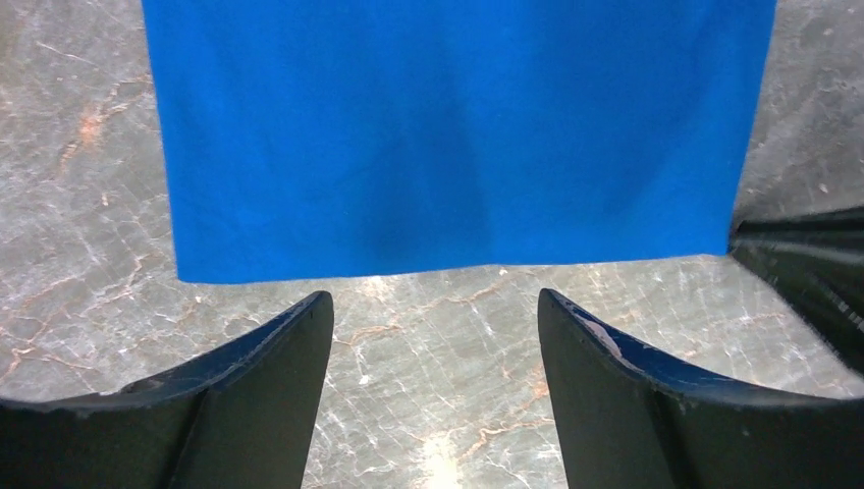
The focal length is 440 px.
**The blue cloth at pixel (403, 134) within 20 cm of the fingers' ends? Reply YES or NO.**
YES.

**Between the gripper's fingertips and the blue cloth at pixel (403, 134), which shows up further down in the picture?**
The gripper's fingertips.

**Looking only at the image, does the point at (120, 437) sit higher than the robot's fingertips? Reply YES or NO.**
NO.

